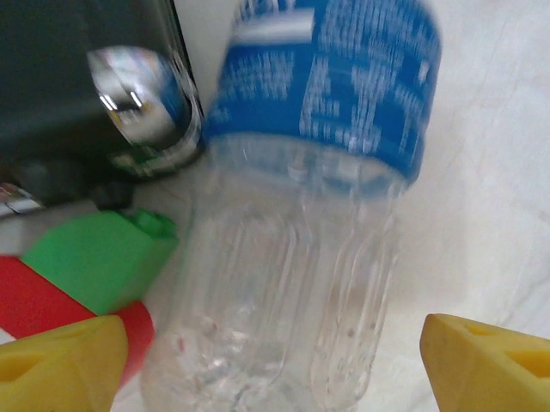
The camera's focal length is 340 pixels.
- Working right-to-left across the frame, which of the bottle at [318, 119] and the green block at [104, 257] gets handled last, the bottle at [318, 119] or the green block at [104, 257]?
= the green block
- If the arm picks up objects in order from the right of the image to the left, which does it grab first, the bottle at [318, 119] or the green block at [104, 257]?
= the bottle
- If you crop this photo a little at a time from the top edge, which of the green block at [104, 257] or the bottle at [318, 119] gets cut off first?
= the bottle
- To fix the centring error on the black case at [60, 136], should the camera be rotated left or right?
= left
